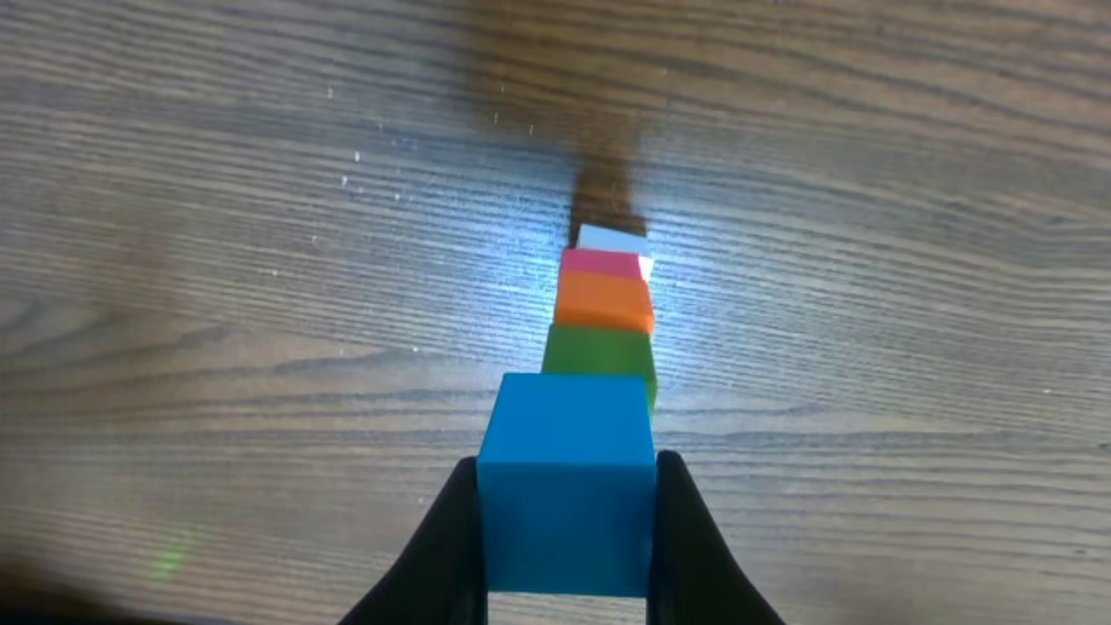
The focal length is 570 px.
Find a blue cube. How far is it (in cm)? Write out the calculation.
Pixel: (568, 453)
Edge pixels: (479, 483), (654, 486)
Span in the image = √((654 - 479)² + (486 - 483)²) = 175 px
Real span ≈ 2.6 cm
Depth = focal length × real span / span in the image = 570 × 2.6 / 175 = 8.5 cm
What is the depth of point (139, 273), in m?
0.234
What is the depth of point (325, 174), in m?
0.214
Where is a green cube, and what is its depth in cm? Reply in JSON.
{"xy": [587, 349], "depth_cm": 13.8}
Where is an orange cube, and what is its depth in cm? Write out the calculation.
Pixel: (599, 301)
Edge pixels: (557, 297), (651, 305)
Span in the image = √((651 - 557)² + (305 - 297)²) = 94 px
Real span ≈ 2.5 cm
Depth = focal length × real span / span in the image = 570 × 2.5 / 94 = 15.2 cm
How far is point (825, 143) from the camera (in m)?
0.200
